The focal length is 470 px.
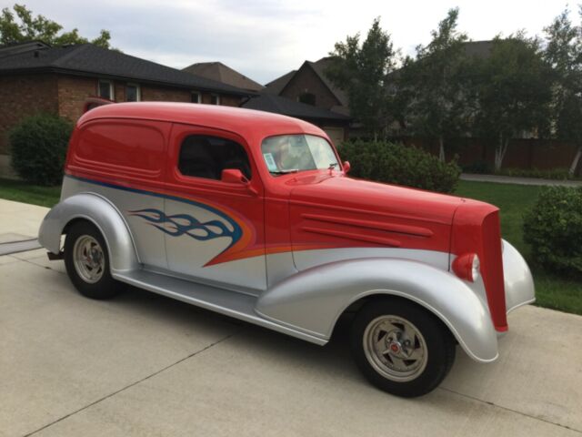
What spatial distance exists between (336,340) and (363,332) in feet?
2.96

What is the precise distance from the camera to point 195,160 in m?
4.29

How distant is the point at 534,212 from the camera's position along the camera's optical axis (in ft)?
19.9

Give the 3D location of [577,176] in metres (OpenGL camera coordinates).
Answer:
(15.64, 2.30, -25.88)

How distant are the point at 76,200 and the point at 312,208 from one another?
2665 millimetres

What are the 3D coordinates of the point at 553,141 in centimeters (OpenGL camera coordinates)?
(1451, 425, -2625)

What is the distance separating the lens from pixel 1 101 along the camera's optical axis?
17.5 m

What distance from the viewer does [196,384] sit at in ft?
11.0

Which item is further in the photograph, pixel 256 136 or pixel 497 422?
pixel 256 136

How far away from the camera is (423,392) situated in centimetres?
323

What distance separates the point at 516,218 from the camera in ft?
34.4

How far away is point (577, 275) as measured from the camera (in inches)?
235

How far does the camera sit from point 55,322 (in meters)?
4.30

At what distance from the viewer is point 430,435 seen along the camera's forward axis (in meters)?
2.88

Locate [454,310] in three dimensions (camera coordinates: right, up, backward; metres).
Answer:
(1.03, -0.59, -3.01)

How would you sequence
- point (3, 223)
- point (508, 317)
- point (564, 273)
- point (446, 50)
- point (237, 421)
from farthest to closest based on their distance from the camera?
point (446, 50) → point (3, 223) → point (564, 273) → point (508, 317) → point (237, 421)

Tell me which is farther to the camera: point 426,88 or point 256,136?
point 426,88

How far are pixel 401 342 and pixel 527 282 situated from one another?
1.46 meters

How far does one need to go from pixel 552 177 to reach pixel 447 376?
81.6ft

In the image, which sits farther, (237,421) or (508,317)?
(508,317)

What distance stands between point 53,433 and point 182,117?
2.73 metres

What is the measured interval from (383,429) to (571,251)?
417 centimetres

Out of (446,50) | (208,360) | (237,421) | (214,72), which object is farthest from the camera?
(214,72)
